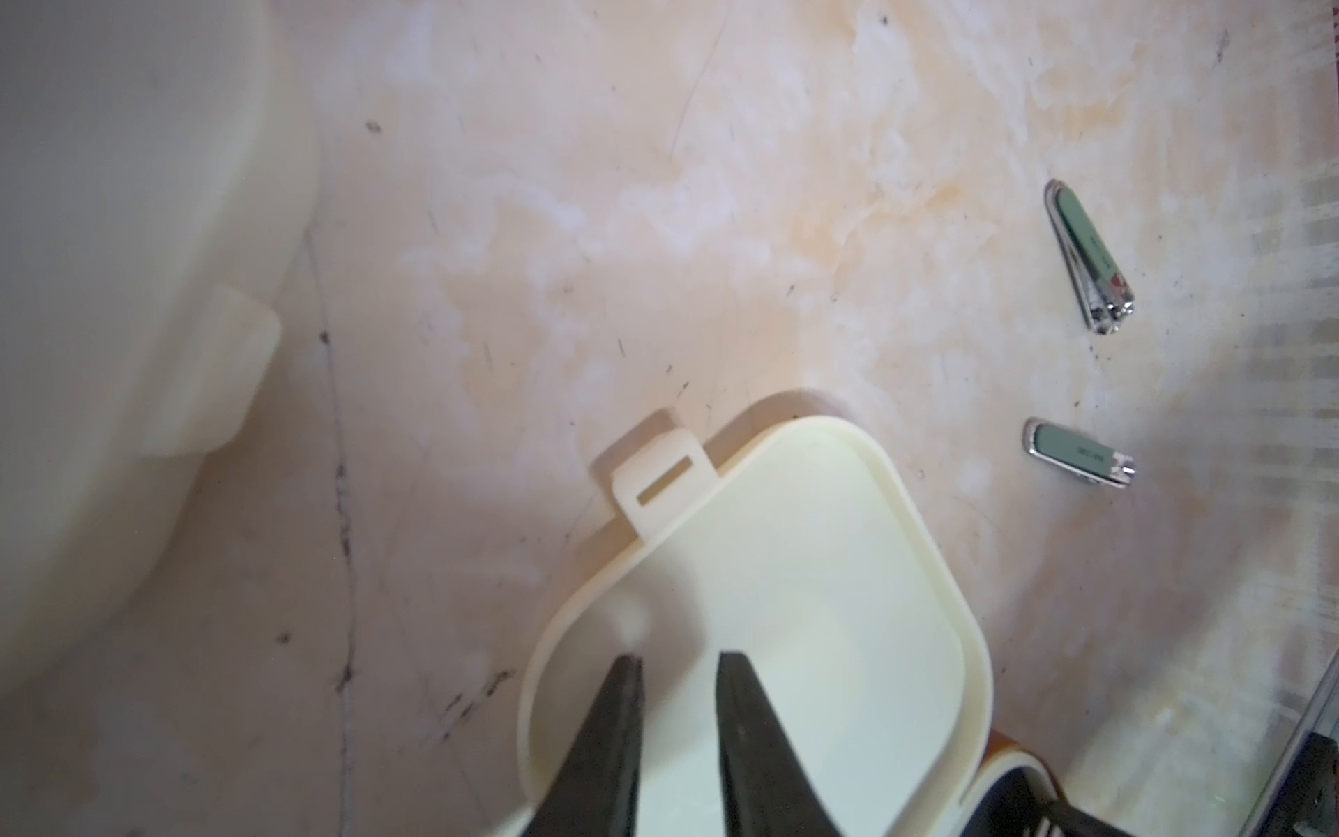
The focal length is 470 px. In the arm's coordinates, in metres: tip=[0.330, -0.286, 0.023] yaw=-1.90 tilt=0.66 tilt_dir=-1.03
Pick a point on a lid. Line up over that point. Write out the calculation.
Lid: at (798, 580)
Spot straight below the gripper: (663, 667)
Offset right in the picture ≈ 0.035 m
Offset up in the picture ≈ 0.013 m
Picture right, in the arm's axes = (cos(yaw), sin(yaw)) = (cos(-1.90), sin(-1.90)) = (-0.323, -0.946)
Picture up, in the arm's axes = (-sin(yaw), cos(yaw)) = (0.946, -0.323)
Move = offset right × picture right + offset up × picture up = 0.035 × (-0.323, -0.946) + 0.013 × (0.946, -0.323) = (0.001, -0.037) m
Target = tip + move = (0.330, -0.286) + (0.001, -0.037) = (0.331, -0.323) m
Length of the move = √(0.001² + (-0.037)²) = 0.037 m
Already lined up (within 0.02 m)? 0.037 ≥ 0.02, so no
